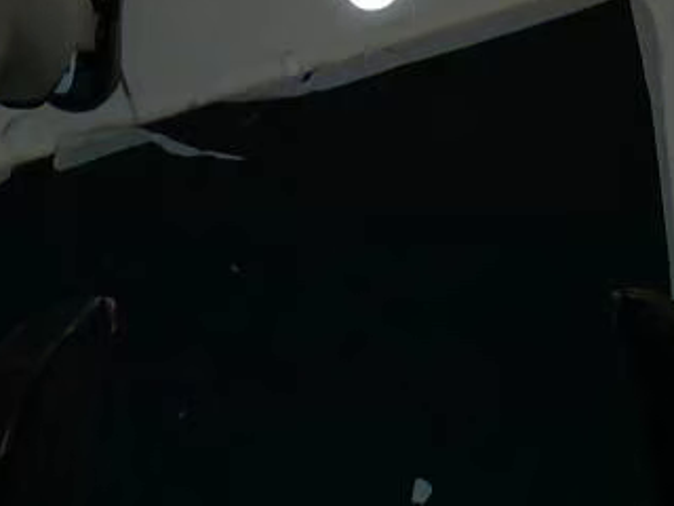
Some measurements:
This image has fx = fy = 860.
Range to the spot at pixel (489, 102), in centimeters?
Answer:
59 cm.
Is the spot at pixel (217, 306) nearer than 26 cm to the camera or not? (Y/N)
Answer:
N.
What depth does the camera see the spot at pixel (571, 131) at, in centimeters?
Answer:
60 cm.
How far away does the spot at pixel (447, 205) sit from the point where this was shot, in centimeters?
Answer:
60 cm.
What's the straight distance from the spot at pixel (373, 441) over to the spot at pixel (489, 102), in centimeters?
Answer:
26 cm.
